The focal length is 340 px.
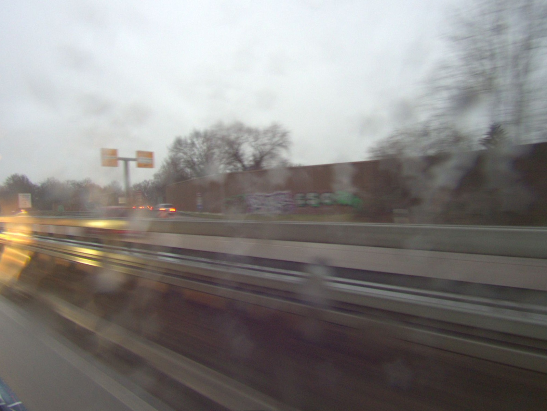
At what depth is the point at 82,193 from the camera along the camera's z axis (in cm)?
3445

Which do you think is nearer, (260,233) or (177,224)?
(260,233)

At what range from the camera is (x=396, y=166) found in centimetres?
2942

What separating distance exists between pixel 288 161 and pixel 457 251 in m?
41.9

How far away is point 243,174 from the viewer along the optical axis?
39.2 meters

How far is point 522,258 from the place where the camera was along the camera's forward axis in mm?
2253

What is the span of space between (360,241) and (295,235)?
66cm

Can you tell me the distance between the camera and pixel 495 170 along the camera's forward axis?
24.4 metres

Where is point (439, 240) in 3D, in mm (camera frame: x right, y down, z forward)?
(1217, 254, 2579)

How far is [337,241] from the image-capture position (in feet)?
9.89

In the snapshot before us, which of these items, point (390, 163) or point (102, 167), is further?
point (102, 167)

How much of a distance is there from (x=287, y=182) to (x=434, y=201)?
15336 mm

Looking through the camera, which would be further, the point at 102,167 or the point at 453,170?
the point at 102,167

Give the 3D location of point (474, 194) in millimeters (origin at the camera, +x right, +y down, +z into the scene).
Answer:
(13065, -686, 22937)

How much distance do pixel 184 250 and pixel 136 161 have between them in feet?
98.7

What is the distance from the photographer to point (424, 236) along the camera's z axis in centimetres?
263

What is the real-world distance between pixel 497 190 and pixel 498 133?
138 inches

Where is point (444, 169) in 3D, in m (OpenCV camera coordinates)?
(13.36, -2.77, 27.40)

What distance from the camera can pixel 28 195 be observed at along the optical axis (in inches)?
2975

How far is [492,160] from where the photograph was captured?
80.3ft

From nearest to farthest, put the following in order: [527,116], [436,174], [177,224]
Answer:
[177,224] < [527,116] < [436,174]

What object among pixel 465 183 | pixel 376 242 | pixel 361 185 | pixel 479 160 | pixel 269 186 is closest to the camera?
pixel 376 242

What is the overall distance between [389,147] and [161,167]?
2603 cm
